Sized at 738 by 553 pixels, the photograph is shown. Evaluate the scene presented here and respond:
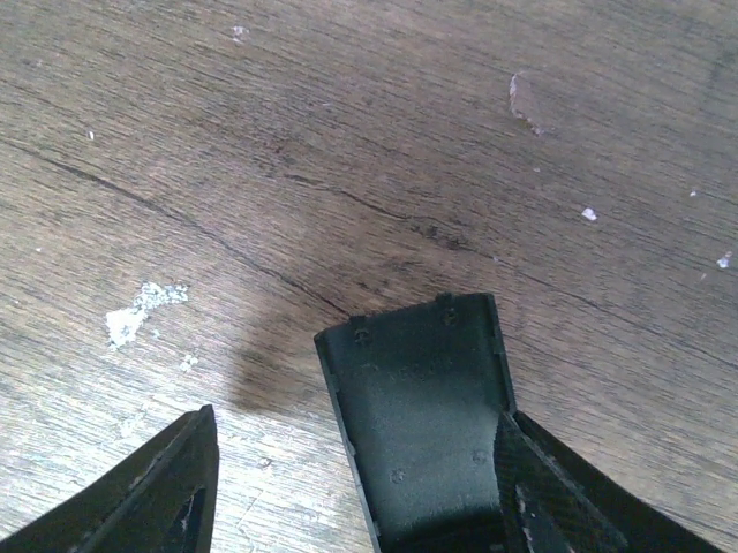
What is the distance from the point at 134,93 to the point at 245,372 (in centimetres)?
6.8

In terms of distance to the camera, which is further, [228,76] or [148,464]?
[228,76]

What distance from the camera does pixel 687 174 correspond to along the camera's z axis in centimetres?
9.9

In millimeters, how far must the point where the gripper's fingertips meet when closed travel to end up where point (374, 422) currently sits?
7

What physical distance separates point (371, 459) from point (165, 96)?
9.3 cm

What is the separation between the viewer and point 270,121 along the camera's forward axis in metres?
0.099

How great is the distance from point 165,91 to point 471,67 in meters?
0.067

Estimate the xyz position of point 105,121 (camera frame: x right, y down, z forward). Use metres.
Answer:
(-0.058, -0.034, 0.099)

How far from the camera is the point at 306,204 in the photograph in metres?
0.101

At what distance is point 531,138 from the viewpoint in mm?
99

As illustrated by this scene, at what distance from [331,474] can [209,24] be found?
108mm

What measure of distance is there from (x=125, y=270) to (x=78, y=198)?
1.9 centimetres

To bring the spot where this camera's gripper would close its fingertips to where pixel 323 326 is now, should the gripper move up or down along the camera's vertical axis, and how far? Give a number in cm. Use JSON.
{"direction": "up", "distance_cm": 2.3}

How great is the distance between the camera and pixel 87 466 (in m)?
0.113

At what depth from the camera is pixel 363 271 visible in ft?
0.341

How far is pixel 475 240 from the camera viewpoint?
0.336 feet

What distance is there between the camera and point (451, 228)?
10.2cm

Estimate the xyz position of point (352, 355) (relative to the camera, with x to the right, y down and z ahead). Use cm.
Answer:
(-0.3, 1.8, 10.1)

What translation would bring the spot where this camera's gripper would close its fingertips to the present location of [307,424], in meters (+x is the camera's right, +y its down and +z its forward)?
(-0.016, 0.002, 0.015)

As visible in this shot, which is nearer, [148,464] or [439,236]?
[148,464]

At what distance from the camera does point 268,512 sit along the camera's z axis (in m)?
0.114

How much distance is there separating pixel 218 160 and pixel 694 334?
0.386ft

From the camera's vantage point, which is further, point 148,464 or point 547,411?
point 547,411

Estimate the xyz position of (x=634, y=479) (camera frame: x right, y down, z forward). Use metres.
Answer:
(0.067, 0.051, 0.112)

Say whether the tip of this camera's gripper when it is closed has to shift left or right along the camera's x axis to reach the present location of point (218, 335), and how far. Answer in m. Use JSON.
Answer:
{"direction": "left", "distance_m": 0.037}
